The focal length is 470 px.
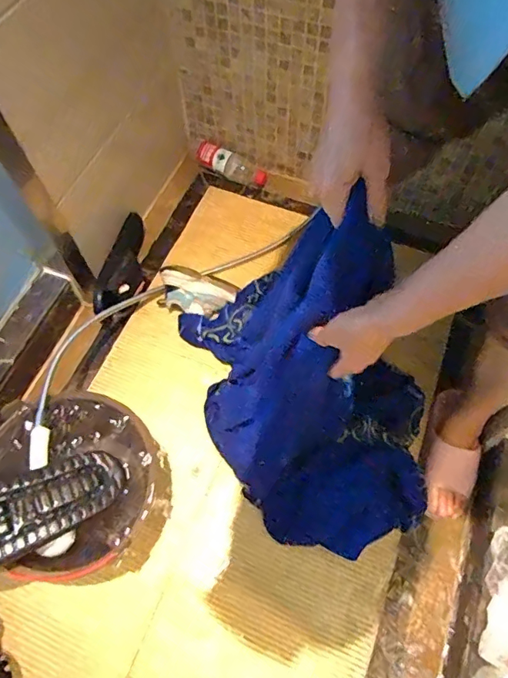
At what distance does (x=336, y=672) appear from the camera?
2.396 ft

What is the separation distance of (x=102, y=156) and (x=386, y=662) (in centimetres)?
103.9

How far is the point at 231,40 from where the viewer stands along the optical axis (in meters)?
0.967

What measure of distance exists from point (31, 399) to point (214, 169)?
700 mm

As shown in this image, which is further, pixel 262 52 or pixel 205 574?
pixel 262 52

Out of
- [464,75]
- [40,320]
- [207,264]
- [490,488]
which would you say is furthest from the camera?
[207,264]

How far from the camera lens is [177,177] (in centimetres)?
121.2

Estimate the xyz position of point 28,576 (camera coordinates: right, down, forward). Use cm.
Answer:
(-31.6, 33.3, 65.8)

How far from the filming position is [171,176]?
120.1cm

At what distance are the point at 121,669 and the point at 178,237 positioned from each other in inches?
33.94

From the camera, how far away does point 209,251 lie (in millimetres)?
1093

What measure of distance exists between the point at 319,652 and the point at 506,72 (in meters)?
0.810

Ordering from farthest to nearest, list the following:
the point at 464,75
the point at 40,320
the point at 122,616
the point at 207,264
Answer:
the point at 207,264
the point at 40,320
the point at 122,616
the point at 464,75

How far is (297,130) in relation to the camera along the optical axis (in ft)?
3.592

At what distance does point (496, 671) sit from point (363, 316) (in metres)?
0.528

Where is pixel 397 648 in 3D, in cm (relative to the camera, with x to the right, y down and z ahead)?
(23.0, 49.5, 75.2)

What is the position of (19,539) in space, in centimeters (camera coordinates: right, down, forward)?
(-31.3, 26.8, 62.7)

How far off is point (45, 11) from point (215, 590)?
95.1 centimetres

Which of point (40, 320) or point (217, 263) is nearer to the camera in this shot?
point (40, 320)

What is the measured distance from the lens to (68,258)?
0.980 m

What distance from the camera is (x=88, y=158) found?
0.908 m

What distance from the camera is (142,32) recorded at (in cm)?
89.4

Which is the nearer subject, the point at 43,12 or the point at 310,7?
the point at 43,12
